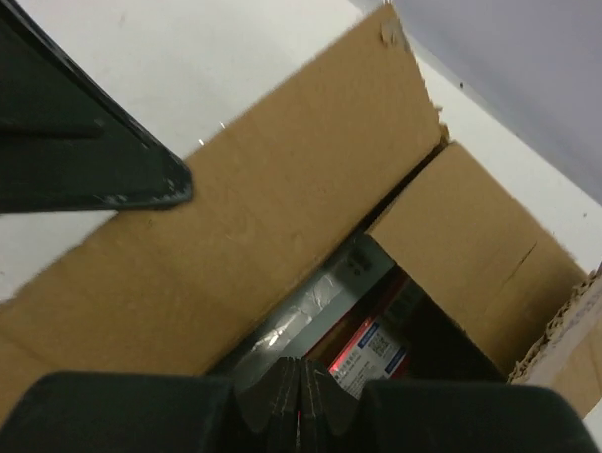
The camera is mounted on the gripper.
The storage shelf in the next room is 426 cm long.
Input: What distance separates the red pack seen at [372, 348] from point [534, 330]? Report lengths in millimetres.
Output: A string stretched from the red pack seen at [372, 348] to point [534, 330] would measure 139 mm.
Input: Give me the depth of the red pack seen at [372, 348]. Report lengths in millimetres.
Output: From the lens, the red pack seen at [372, 348] is about 313 mm away.
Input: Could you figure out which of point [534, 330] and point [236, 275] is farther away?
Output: Of point [534, 330] and point [236, 275], the more remote from the camera is point [534, 330].
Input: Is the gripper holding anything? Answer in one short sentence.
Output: No, the gripper doesn't appear to be holding anything.
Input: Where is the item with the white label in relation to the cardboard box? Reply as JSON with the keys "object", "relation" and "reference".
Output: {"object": "item with the white label", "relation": "in", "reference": "cardboard box"}
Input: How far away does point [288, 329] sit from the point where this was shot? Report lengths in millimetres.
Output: The distance between the lens and point [288, 329] is 298 mm.
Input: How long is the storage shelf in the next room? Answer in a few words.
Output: 426 cm
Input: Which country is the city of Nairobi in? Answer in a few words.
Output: Kenya
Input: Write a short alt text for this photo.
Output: Open cardboard box seen from a gripper camera
